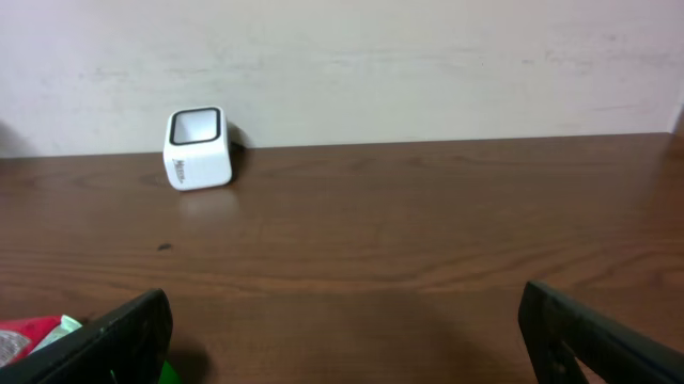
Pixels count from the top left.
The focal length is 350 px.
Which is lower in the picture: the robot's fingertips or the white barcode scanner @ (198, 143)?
the robot's fingertips
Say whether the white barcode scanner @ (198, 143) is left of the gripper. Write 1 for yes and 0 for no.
1
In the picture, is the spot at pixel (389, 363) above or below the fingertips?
below
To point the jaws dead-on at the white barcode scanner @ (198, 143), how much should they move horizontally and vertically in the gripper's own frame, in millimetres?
198 left, 68 down
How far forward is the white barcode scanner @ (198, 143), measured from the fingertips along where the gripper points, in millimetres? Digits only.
391
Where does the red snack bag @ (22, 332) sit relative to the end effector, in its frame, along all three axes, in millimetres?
240 left, 135 down, 119 forward
